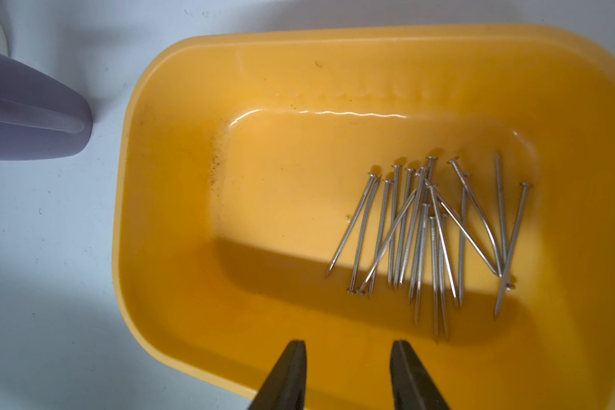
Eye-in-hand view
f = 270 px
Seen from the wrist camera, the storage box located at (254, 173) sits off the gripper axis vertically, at 1.7 centimetres up.
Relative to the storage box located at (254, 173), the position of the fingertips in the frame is lower.
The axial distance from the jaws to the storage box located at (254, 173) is 12.3 centimetres.
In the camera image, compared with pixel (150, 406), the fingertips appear higher.
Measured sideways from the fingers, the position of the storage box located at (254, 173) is 7.1 centimetres to the left.
